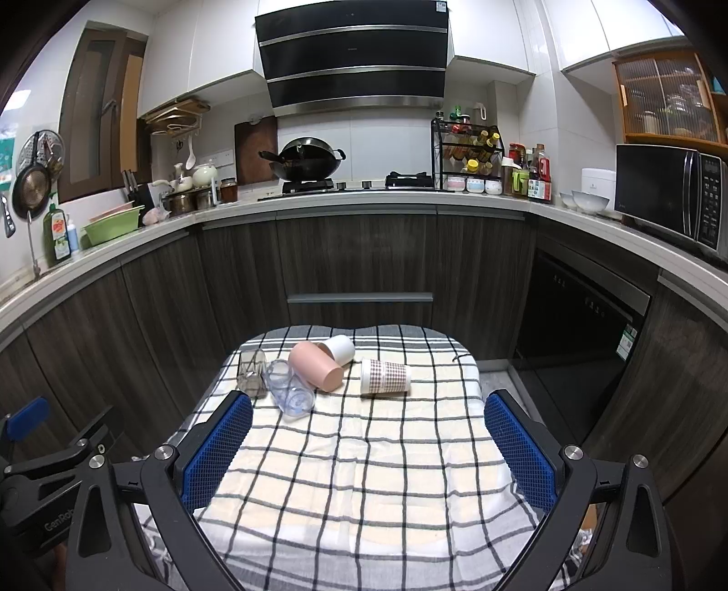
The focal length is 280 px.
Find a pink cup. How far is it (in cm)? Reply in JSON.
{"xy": [316, 365], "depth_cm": 53.3}
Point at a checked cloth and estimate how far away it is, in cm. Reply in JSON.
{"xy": [364, 477], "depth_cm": 36.6}
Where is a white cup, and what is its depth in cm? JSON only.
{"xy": [340, 349], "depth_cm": 59.3}
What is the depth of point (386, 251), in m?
1.019
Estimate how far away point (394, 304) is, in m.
1.109
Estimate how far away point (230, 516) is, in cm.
28.2
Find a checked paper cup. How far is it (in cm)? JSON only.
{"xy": [386, 377], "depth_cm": 50.8}
